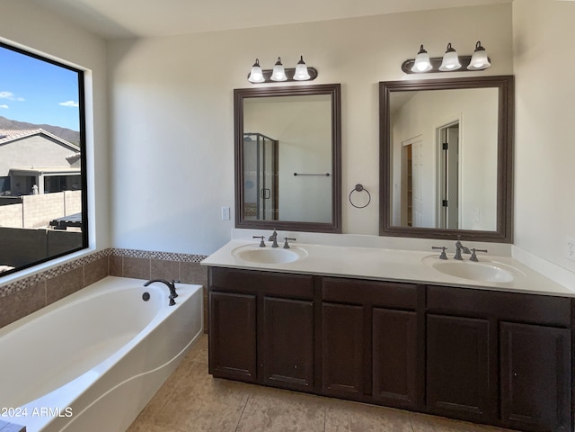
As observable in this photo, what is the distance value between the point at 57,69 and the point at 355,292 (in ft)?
9.44

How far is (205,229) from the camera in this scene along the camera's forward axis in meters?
2.70

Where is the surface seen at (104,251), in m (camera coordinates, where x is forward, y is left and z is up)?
(2.88, 1.72, -0.33)

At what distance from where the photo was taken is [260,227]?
257 centimetres

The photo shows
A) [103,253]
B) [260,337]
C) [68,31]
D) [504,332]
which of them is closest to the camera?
[504,332]

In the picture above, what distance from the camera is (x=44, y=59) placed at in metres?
2.35

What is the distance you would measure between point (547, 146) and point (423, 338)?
4.37ft

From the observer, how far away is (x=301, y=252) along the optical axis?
231cm

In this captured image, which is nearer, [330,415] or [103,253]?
[330,415]

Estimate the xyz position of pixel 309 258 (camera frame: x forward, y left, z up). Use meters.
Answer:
(2.13, -0.15, -0.30)

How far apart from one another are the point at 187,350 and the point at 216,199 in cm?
126

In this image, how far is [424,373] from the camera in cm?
178

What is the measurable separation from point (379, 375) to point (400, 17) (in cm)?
247

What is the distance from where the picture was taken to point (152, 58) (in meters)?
2.69

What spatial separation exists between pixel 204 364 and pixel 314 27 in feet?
9.00

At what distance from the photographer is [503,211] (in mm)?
2143

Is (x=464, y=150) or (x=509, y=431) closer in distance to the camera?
(x=509, y=431)

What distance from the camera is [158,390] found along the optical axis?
2.06 meters

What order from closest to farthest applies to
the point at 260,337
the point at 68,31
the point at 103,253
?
the point at 260,337
the point at 68,31
the point at 103,253

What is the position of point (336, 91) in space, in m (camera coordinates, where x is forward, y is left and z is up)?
(2.34, -0.38, 0.95)

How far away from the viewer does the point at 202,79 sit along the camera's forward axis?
2604 mm

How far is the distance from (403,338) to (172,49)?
2863mm

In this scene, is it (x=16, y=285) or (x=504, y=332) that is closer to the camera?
(x=504, y=332)
